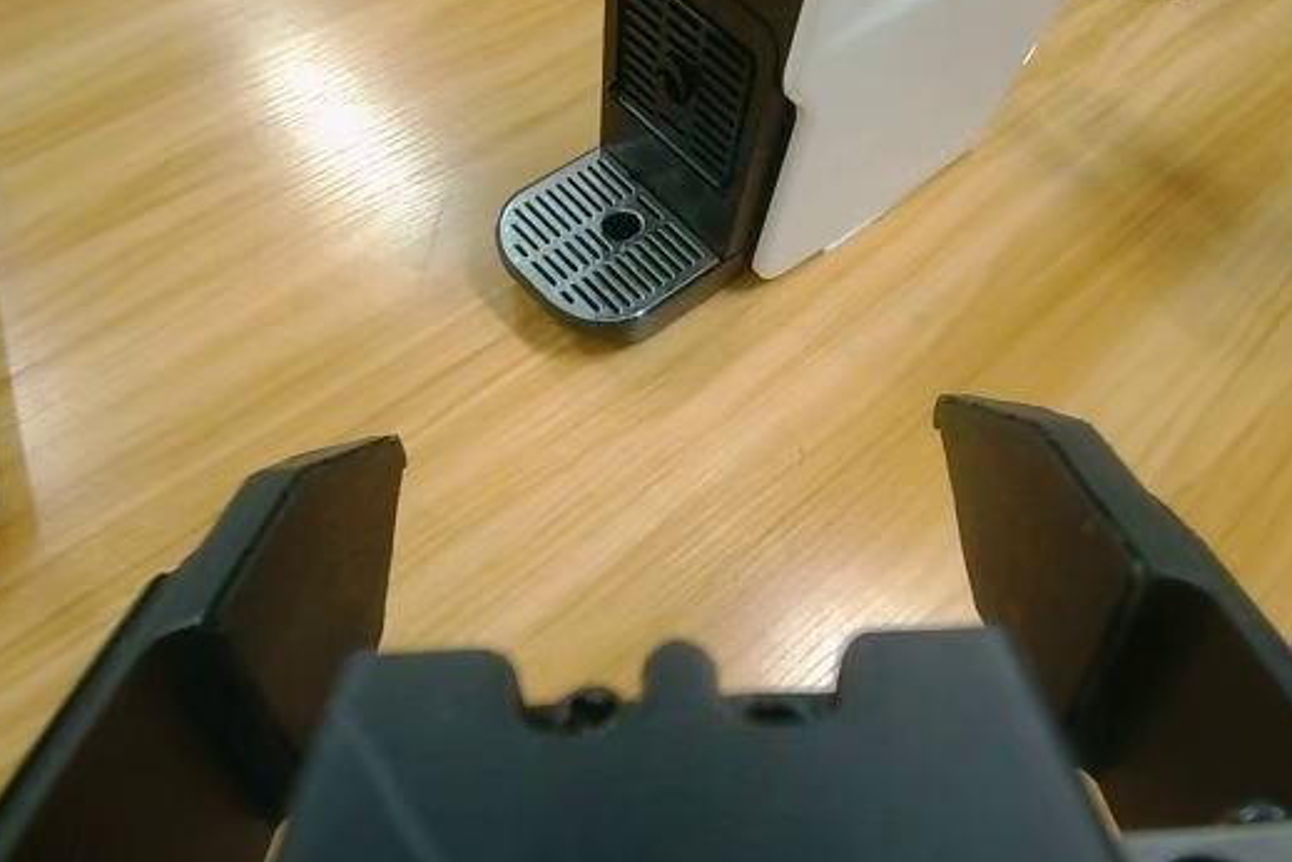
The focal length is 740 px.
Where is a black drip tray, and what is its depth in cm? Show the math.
Pixel: (588, 240)
Endpoints: (533, 188), (669, 315)
Size in the image = sqrt((669 - 533)**2 + (315 - 188)**2) = 186 px
Physical size ~ 8.5 cm
Depth = focal length * physical size / size in the image = 740 * 8.5 / 186 = 33.8 cm
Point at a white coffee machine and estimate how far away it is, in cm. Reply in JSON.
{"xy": [827, 16], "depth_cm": 22.3}
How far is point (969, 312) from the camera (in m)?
0.362
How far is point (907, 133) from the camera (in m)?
0.326
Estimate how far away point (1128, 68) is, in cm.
46.0
